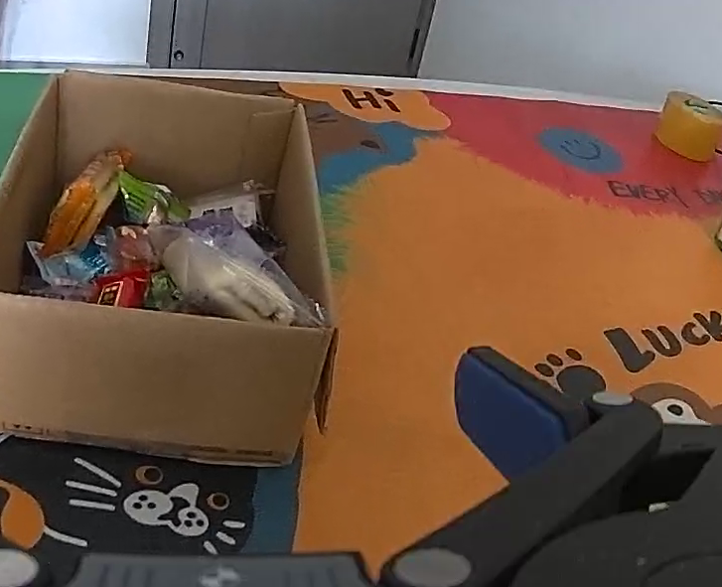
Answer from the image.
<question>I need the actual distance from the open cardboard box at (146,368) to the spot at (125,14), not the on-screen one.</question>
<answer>about 192.0 cm</answer>
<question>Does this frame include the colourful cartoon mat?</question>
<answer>yes</answer>
